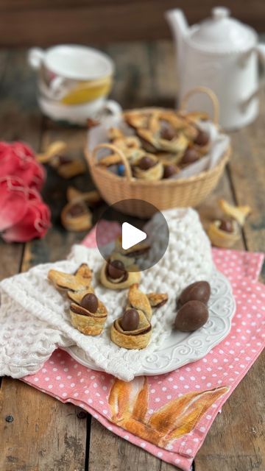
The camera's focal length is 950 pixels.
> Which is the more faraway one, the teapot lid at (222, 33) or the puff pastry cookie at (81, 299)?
teapot lid
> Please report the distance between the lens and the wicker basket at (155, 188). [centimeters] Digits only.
137
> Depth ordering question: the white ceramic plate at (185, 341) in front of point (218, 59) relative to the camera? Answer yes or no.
Yes.
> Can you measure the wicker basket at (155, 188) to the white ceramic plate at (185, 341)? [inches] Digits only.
11
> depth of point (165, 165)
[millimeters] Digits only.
1409
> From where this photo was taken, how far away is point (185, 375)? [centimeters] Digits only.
117
